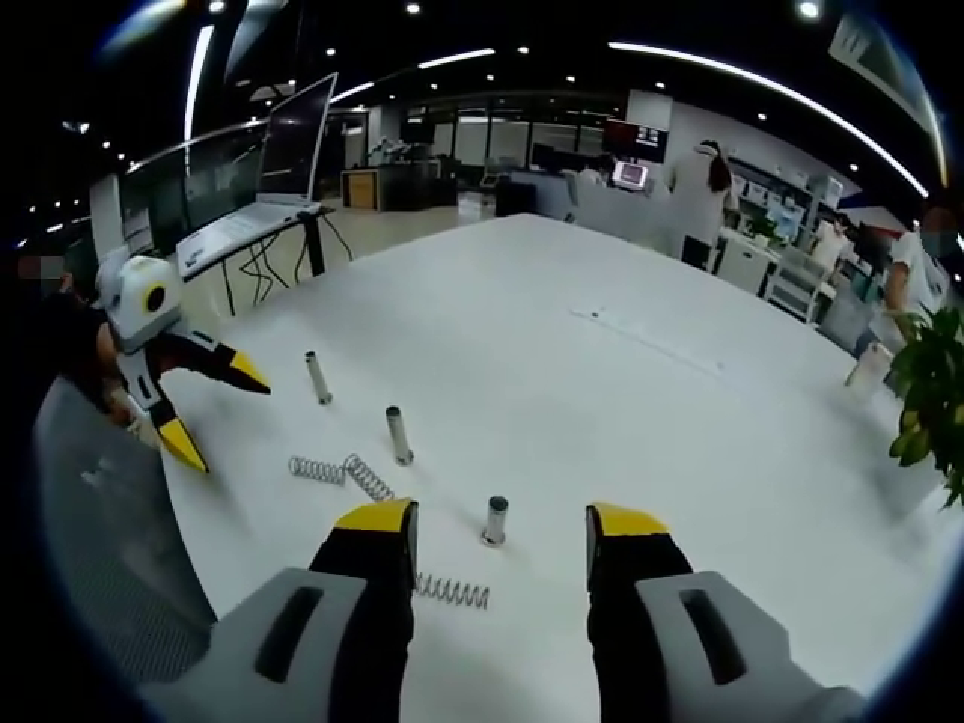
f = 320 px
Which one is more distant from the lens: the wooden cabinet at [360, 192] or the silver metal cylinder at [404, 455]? the wooden cabinet
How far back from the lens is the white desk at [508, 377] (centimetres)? approximately 35.1 centimetres
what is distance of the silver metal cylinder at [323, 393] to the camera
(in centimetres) approximately 29.3 centimetres
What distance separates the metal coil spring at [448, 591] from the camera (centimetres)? approximately 17.4 centimetres
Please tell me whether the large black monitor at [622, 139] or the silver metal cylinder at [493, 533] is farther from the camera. the large black monitor
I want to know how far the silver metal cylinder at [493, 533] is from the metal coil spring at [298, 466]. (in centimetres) approximately 17.8 centimetres
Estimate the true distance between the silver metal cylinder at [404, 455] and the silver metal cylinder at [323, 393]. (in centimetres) approximately 11.9 centimetres
